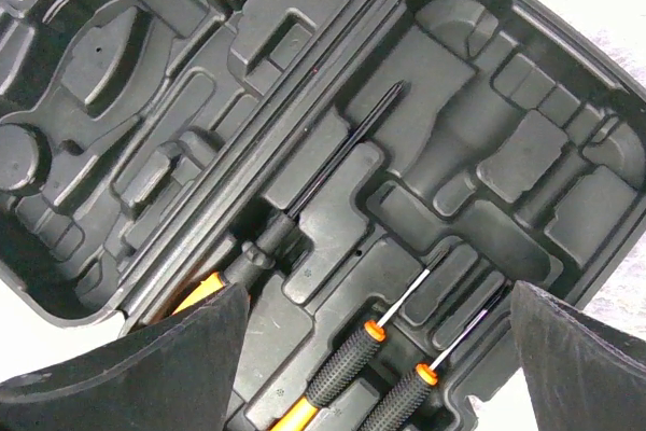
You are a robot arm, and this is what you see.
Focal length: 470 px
hmm, the case at pixel (x=151, y=102)... left of my hand or right?
Answer:
left
Along the line the hand is pointing, how far ahead of the fingertips does the case at pixel (x=151, y=102) lie?
Answer:
approximately 0.126 metres
I want to know the distance between the gripper fingertips and the black-and-orange screwdriver at pixel (x=338, y=372).
Answer:
approximately 0.072 metres
